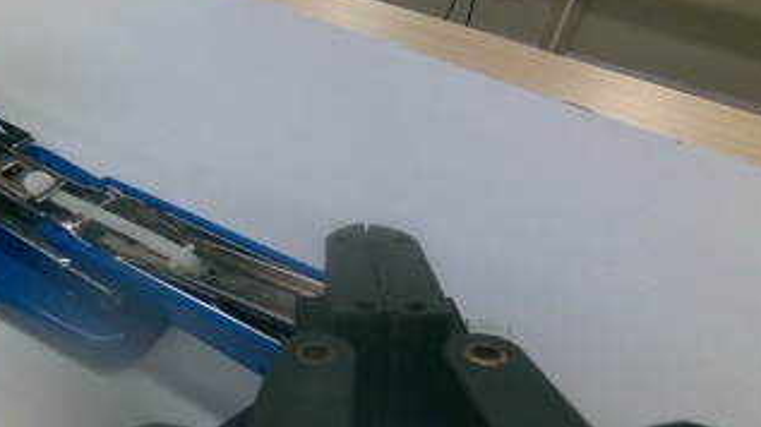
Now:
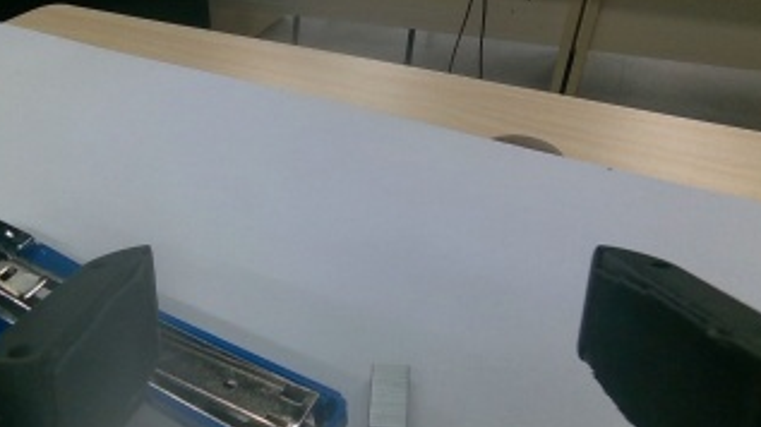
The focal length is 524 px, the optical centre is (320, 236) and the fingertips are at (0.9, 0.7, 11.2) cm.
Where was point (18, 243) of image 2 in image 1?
[12, 141]
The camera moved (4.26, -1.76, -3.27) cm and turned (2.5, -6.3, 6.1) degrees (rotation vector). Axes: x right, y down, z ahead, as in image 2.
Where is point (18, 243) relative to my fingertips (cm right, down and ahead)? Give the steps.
Match in image 1: (12, 141)
Lens distortion: small
Without the rotation = (12, 141) rotated by (-2.5, 6.3, -6.1) degrees = (80, 197)
Parallax in x = 80 − 18 = 62 px
Pixels from centre = 80 − 320 = -240 px
Depth = (focal length × move right − pixels from centre × move ahead) / parallax = (524 × 4.26 − (-240) × (-3.27)) / 62 = (2232.24 − 784.8) / 62 = 1447.44 / 62 = 23.3 cm
Right of the camera = (x − centre x) × depth / focal length = (18 − 320) × 23.3 / 524 = -13.4 cm
Down from the camera = (y − centre y) × depth / focal length = (243 − 236) × 23.3 / 524 = 0.3 cm
Offset = (right, down, depth) − fingertips = (-13.4, 0.3, 23.3) − (0.9, 0.7, 11.2) = (-14.3, -0.4, 12.1) cm
Would the fingertips close on that exact spot? no
